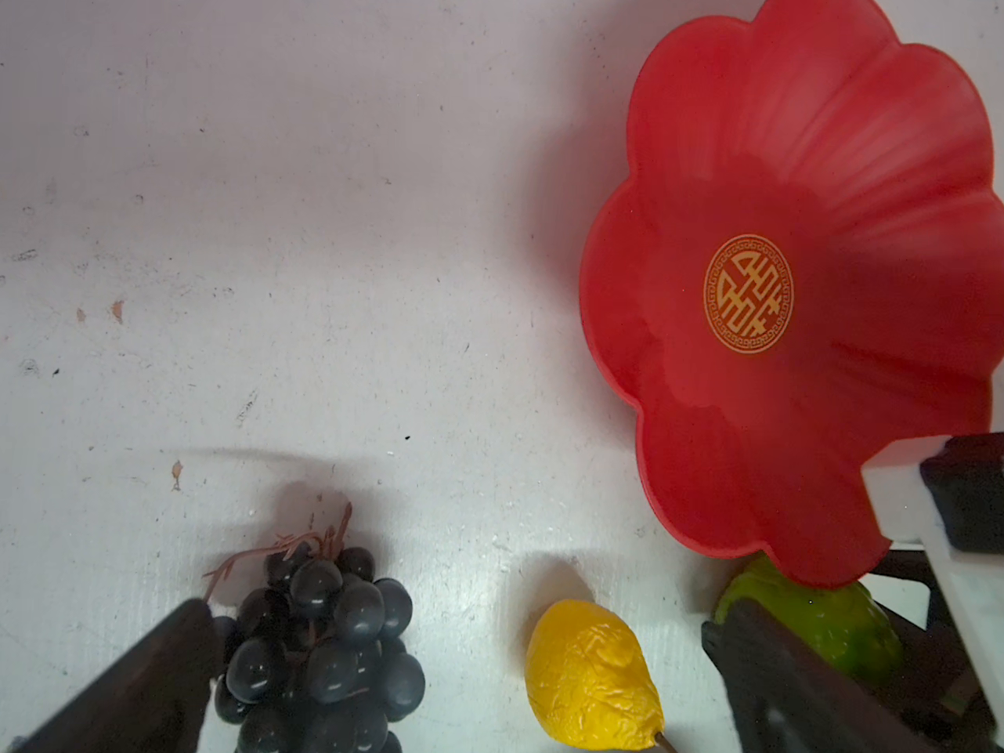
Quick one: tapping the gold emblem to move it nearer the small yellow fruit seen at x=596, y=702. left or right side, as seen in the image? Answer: right
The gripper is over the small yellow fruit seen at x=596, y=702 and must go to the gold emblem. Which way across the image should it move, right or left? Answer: right
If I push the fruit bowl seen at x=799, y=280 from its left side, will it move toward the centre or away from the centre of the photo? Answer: away from the centre
